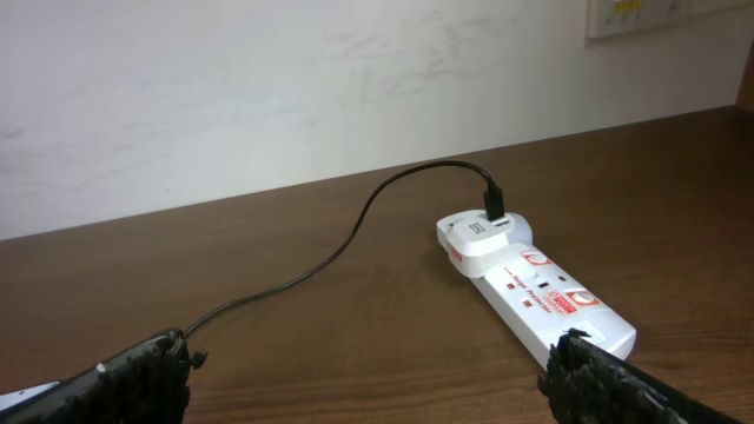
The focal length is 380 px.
**How far do I shift left or right to line up with the charger at column 485, row 230 (mm)?**
For the charger at column 485, row 230: 95 millimeters to the right.

**does the tool need to go right to center on the socket at column 536, row 289
Return a boolean.**
true

**The socket at column 536, row 289: how far in front of the fingers, along the direction the hand points (mm)?**
It's 177 millimeters.

**300 millimeters forward along the gripper axis — would that still leave it short of the charger at column 485, row 230? Return a boolean.**
false

